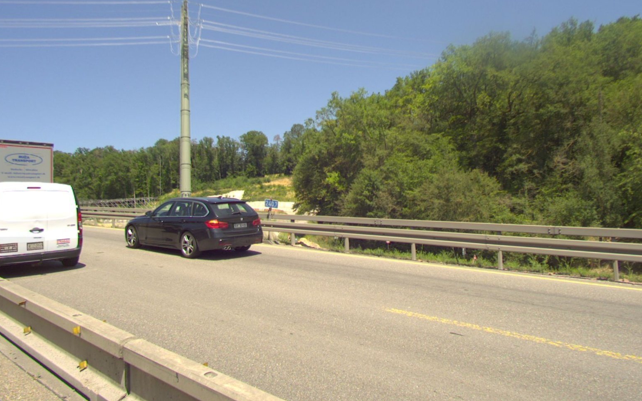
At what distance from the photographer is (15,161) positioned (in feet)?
59.4

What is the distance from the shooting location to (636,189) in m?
35.0

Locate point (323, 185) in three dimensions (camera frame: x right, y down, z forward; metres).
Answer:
(0.47, -2.45, 69.99)

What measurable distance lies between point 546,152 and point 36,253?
5323cm

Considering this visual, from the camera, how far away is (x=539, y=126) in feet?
151

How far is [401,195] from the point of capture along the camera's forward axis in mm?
49183

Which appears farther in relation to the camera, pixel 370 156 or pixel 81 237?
pixel 370 156

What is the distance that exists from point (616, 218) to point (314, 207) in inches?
1749

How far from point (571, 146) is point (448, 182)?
1706cm

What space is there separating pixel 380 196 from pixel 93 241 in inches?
1762

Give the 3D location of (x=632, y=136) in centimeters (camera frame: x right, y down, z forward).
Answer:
(2586, -520, 3506)

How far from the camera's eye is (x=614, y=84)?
4484 cm

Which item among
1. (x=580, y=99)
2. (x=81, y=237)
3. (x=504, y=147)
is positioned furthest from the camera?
(x=504, y=147)

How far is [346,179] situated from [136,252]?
2428 inches

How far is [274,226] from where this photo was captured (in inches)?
357

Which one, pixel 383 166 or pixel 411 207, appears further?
pixel 383 166

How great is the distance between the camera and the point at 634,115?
4043 cm

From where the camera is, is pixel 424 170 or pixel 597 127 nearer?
pixel 597 127

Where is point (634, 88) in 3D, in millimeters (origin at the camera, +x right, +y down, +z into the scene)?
(31318, -10859, 41994)

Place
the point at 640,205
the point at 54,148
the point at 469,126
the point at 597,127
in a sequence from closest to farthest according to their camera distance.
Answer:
the point at 54,148 < the point at 640,205 < the point at 597,127 < the point at 469,126

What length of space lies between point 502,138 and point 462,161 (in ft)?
19.4

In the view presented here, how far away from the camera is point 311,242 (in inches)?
517

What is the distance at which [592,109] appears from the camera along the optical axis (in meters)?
44.3
